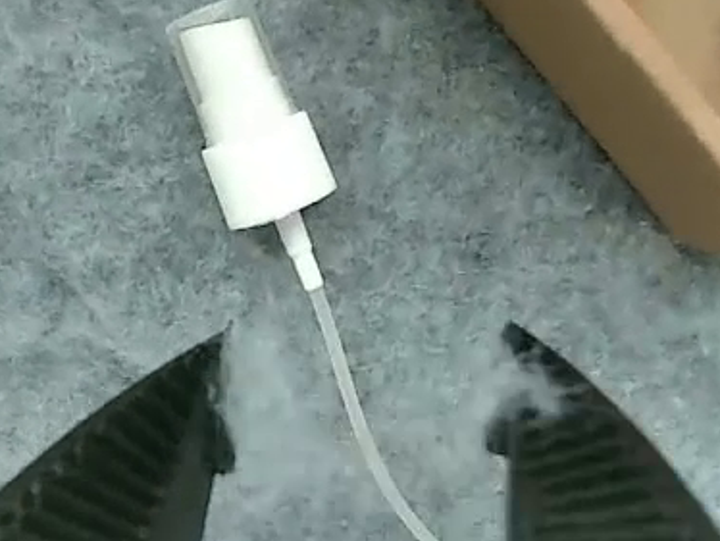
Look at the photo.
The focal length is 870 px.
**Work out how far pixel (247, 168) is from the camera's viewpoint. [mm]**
160 mm.

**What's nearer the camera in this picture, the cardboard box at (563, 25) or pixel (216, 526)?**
The cardboard box at (563, 25).

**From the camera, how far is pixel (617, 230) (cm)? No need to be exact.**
20 cm.

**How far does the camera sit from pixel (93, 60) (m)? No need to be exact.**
0.17 m.

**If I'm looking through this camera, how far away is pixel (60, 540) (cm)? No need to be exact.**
9 cm.

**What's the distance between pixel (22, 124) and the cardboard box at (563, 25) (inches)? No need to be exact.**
4 in.

